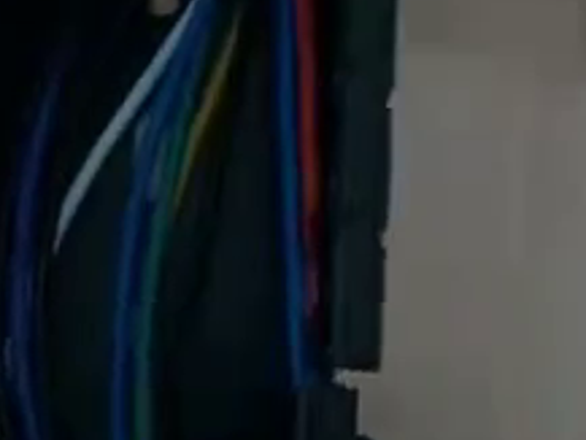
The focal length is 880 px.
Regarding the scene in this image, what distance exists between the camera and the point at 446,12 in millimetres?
133

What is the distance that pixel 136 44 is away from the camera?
131 millimetres

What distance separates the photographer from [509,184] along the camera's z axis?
0.418 feet

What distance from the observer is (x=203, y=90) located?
0.420ft

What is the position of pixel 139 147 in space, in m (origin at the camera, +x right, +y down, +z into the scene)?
(-0.022, -0.010, 0.127)

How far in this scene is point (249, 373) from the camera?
0.392 ft

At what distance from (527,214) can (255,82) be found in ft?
0.14

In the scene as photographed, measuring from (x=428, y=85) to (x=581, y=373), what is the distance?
0.152 feet

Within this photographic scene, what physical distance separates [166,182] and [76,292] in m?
0.02

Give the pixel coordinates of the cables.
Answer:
[139,341]

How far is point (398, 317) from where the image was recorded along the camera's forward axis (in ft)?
0.40

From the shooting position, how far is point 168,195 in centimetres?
12.5

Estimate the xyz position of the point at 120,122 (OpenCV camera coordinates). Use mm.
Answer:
(-25, -14, 128)

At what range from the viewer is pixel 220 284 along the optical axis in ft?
0.40
